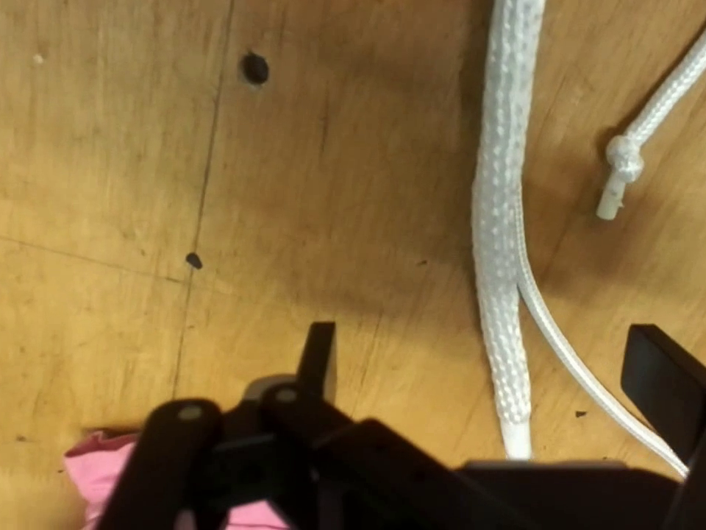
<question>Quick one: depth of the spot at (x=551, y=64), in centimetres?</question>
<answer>Around 16.0 centimetres</answer>
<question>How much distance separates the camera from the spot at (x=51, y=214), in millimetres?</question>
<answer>Around 192 millimetres</answer>
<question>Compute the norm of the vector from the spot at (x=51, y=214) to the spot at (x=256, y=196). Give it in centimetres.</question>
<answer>Around 7.2 centimetres</answer>
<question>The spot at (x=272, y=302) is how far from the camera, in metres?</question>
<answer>Around 0.203 metres</answer>
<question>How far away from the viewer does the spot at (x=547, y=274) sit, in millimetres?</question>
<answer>Around 191 millimetres</answer>
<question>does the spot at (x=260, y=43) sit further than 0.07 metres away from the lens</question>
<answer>Yes</answer>
